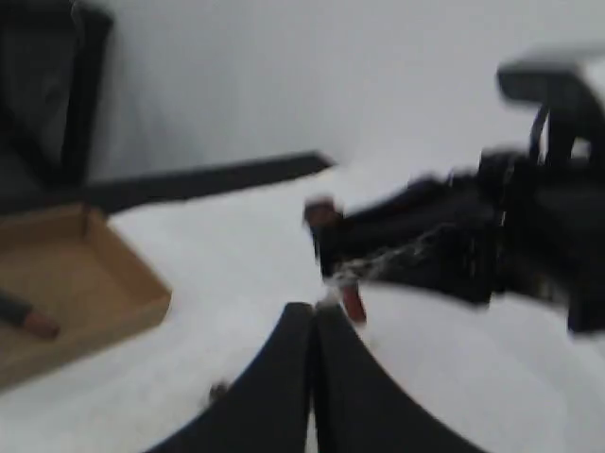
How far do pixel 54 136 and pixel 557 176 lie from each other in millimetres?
1630

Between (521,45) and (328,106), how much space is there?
323 millimetres

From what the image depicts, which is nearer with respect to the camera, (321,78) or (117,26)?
(321,78)

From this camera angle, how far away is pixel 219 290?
501 mm

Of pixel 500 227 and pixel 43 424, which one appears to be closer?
pixel 500 227

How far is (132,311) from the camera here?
1.322 ft

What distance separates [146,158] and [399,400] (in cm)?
130.1

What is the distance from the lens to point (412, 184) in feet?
0.798

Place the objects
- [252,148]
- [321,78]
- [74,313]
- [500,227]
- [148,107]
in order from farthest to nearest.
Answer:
[148,107]
[252,148]
[321,78]
[74,313]
[500,227]

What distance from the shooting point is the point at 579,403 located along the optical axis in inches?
21.86

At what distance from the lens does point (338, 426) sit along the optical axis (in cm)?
6.7

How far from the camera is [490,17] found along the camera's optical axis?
58.4 cm

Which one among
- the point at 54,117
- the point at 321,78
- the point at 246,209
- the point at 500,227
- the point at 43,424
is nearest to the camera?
the point at 500,227

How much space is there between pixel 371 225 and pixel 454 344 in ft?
1.345

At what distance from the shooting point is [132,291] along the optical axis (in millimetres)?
455

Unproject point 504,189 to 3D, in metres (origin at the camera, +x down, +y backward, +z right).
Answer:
(-0.008, -0.211, 0.090)

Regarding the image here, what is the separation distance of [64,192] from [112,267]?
139 mm

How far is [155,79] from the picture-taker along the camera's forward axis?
117.1 centimetres

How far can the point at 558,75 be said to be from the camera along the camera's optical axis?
0.199 metres

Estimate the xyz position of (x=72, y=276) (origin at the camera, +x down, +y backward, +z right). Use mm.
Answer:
(67, -445, -218)

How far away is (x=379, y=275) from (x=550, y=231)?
0.072m

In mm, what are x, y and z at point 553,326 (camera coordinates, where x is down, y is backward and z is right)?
(171, -670, 355)

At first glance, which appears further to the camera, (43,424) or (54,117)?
(54,117)
